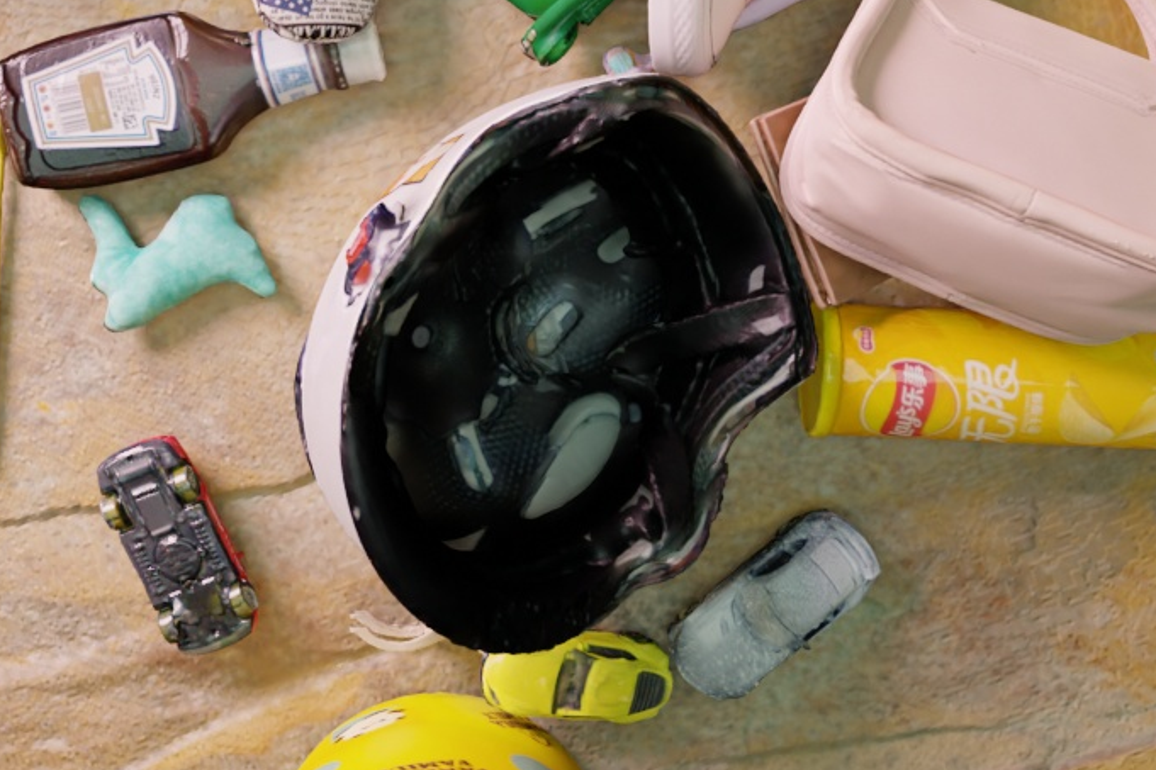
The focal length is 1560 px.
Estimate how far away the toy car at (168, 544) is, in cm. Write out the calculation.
Edge pixels: (125, 447), (227, 646)
True size ≈ 11.7 cm
Apparent size = √((227 − 125)² + (646 − 447)²) = 224 px
Distance = focal length × true size / apparent size = 1560 × 11.7 / 224 = 81.5 cm
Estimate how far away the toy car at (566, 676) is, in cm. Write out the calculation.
Edge pixels: (482, 669), (674, 680)
True size ≈ 10.1 cm
Apparent size = √((674 − 482)² + (680 − 669)²) = 192 px
Distance = focal length × true size / apparent size = 1560 × 10.1 / 192 = 82.1 cm
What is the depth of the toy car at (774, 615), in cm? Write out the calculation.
Edge pixels: (685, 682), (857, 531)
True size ≈ 12.1 cm
Apparent size = √((857 − 685)² + (682 − 531)²) = 229 px
Distance = focal length × true size / apparent size = 1560 × 12.1 / 229 = 82.4 cm
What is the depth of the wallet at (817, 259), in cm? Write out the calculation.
Edge pixels: (770, 110), (858, 303)
True size ≈ 10.6 cm
Apparent size = √((858 − 770)² + (303 − 110)²) = 212 px
Distance = focal length × true size / apparent size = 1560 × 10.6 / 212 = 78.0 cm
